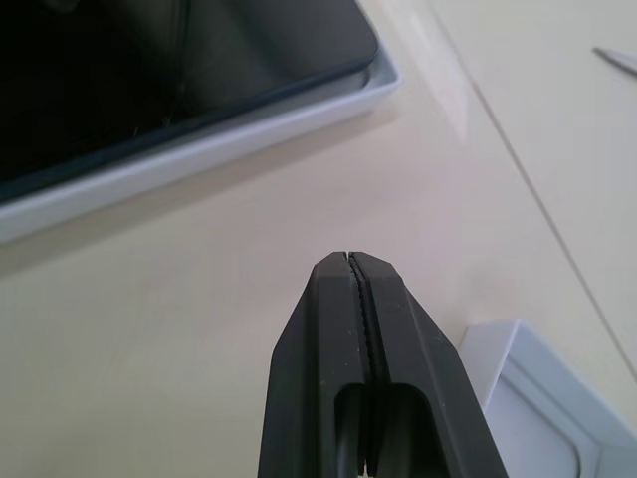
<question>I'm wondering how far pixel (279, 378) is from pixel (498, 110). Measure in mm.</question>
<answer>220</answer>
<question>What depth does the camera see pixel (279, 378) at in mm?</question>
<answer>63</answer>
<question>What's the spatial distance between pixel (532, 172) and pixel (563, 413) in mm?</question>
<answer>127</answer>
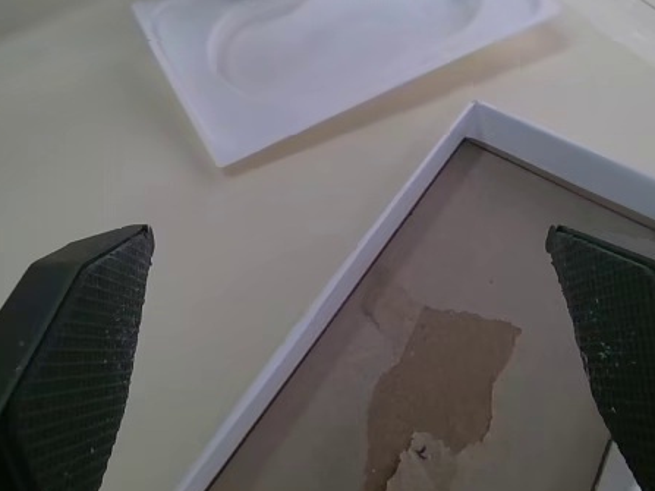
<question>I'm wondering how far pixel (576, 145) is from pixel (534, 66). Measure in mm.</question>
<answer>60</answer>
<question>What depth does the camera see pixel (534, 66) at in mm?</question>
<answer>248</answer>
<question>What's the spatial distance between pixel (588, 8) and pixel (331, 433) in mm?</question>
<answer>230</answer>
